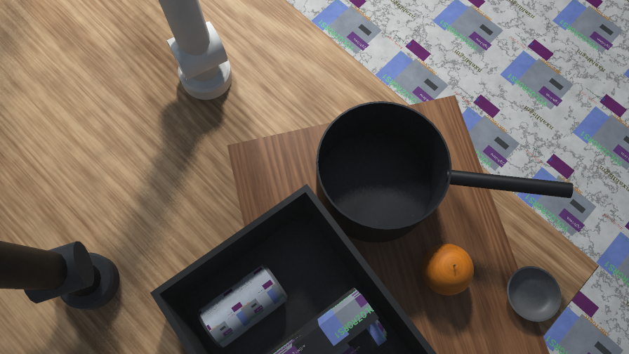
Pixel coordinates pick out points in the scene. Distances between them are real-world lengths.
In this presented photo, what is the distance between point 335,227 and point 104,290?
361mm

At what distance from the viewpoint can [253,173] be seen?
2.880 ft

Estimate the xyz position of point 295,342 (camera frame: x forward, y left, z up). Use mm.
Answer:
(658, 24, -209)

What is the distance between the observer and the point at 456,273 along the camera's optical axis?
76.2cm

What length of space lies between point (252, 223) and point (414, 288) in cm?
28.6

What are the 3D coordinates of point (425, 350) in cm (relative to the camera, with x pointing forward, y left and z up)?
(68.3, -14.5, -22.7)

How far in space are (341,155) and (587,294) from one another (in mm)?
1116

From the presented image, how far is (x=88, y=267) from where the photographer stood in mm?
717

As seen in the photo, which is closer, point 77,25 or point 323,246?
point 323,246

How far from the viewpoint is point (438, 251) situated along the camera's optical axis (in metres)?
0.782

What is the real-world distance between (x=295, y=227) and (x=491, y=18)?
138.8 centimetres

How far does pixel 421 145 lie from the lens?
0.857m

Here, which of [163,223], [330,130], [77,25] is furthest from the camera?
[77,25]

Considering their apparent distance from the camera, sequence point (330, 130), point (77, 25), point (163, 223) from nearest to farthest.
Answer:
point (330, 130)
point (163, 223)
point (77, 25)

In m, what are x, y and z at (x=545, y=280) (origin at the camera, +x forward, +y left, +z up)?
(0.823, -0.365, -0.164)

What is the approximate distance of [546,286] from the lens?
823mm

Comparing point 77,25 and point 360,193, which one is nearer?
point 360,193

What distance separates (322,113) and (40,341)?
0.574m

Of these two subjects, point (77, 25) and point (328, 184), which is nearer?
point (328, 184)

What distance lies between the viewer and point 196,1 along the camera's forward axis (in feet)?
2.387

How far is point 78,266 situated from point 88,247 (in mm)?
162

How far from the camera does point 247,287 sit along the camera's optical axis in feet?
2.474

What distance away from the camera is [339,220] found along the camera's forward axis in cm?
79.1
